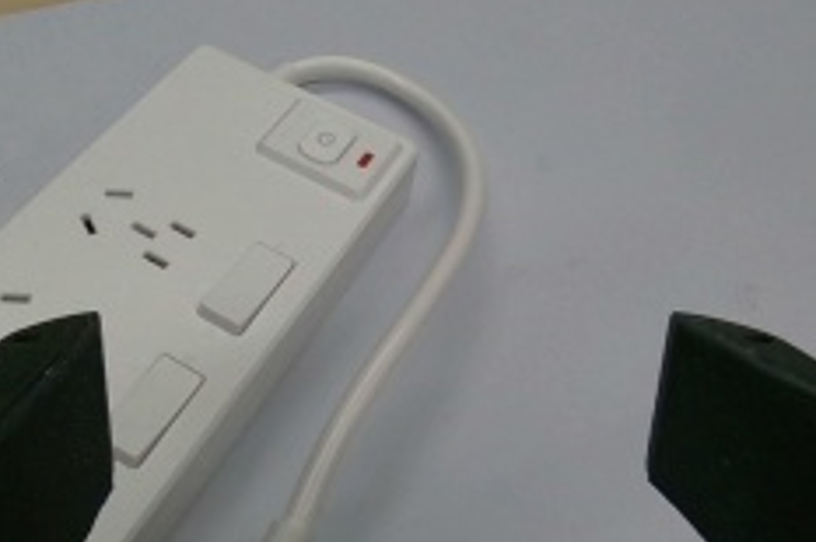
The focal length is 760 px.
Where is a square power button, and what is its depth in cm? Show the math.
Pixel: (341, 152)
Opposite edges: (282, 122), (382, 172)
Apparent span = sqrt((382 - 282)**2 + (172 - 122)**2) = 112 px
Physical span ~ 3.6 cm
Depth = focal length * physical span / apparent span = 760 * 3.6 / 112 = 24.4 cm
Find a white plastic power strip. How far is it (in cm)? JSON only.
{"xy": [201, 232], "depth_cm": 21.8}
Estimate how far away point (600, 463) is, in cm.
21.8
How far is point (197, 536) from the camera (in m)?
0.200
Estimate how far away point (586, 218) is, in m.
0.263
